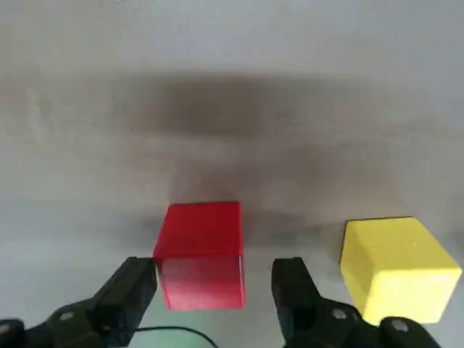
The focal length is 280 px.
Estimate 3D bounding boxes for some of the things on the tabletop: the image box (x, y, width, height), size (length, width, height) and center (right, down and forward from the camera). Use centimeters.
1. red cube: [154, 202, 92, 108], [4.6, 4.3, 5.3], [-1.6, 4.7, 17.7] cm

